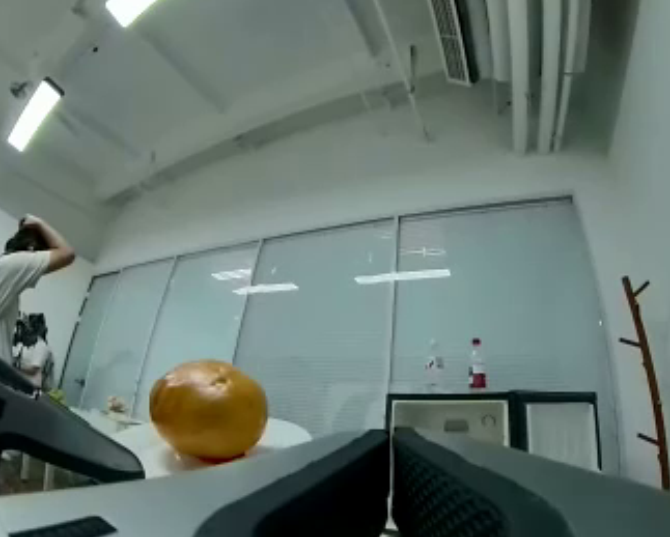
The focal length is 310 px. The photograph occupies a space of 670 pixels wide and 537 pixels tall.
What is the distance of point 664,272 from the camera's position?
90.7 centimetres

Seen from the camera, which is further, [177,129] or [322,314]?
[177,129]

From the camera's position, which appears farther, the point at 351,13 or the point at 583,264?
the point at 351,13

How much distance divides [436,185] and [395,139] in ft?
1.93

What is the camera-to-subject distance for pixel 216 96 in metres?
2.49

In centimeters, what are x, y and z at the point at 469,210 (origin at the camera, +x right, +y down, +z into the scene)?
(78.3, -34.9, 170.4)

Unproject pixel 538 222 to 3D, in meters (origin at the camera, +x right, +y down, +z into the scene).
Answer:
(1.103, -0.260, 1.475)

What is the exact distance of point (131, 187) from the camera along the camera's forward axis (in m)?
3.72

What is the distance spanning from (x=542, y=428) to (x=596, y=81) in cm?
204.6

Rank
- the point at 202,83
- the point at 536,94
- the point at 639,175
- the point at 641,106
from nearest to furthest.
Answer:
the point at 641,106
the point at 639,175
the point at 536,94
the point at 202,83

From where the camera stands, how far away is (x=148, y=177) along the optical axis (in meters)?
3.19

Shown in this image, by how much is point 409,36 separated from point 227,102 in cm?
160.5

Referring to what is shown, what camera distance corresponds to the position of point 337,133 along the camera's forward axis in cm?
254.1

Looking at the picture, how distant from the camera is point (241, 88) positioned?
240.7 centimetres

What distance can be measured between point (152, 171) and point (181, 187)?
37.2cm

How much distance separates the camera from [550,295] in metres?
1.29

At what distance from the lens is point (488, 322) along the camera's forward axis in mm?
1390

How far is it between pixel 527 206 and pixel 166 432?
1873mm

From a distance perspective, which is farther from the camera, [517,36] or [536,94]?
[536,94]

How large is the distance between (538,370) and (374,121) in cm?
216.7

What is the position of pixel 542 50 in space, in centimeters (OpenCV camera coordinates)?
(97.6, -110.7, 115.0)

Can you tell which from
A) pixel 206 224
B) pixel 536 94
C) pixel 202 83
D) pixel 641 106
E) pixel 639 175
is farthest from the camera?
pixel 206 224

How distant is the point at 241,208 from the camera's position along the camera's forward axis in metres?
2.66
